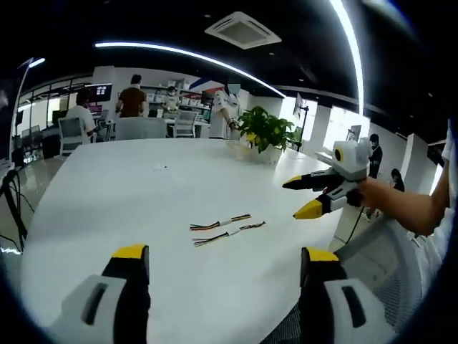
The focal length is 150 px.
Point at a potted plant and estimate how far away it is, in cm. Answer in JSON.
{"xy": [268, 129], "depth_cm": 79.1}
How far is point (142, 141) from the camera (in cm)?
92.0
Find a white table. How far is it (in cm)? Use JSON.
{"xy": [106, 208], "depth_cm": 27.8}
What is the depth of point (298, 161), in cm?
122.2
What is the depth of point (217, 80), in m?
5.249
